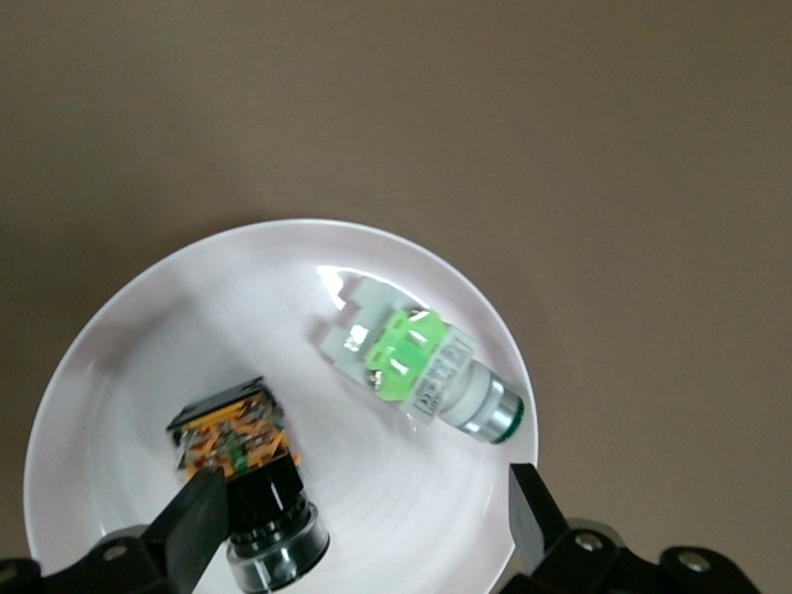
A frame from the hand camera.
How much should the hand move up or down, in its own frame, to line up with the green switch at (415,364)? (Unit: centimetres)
Up 3.5 cm

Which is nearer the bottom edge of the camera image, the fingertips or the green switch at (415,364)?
The fingertips

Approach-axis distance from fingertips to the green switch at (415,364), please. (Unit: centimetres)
About 1.2 cm

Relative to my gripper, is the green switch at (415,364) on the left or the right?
Right

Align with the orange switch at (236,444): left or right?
Left

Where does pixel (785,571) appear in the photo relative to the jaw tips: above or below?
Below

